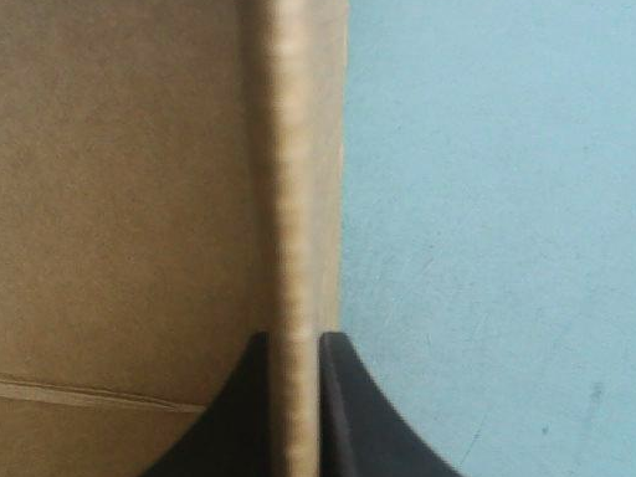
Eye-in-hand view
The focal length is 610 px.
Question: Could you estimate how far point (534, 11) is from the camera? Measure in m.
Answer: 0.413

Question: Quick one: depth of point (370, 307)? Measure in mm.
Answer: 360

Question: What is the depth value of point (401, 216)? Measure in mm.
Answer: 374

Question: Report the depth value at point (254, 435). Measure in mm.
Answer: 83

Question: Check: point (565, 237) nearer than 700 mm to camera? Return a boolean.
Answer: True

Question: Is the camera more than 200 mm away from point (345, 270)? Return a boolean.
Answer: True

